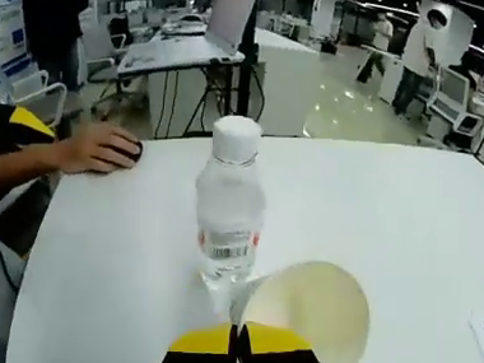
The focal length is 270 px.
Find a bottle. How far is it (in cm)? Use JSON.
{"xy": [228, 185], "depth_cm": 18.9}
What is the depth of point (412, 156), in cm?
57.6
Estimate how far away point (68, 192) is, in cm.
36.7
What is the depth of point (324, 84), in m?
3.581
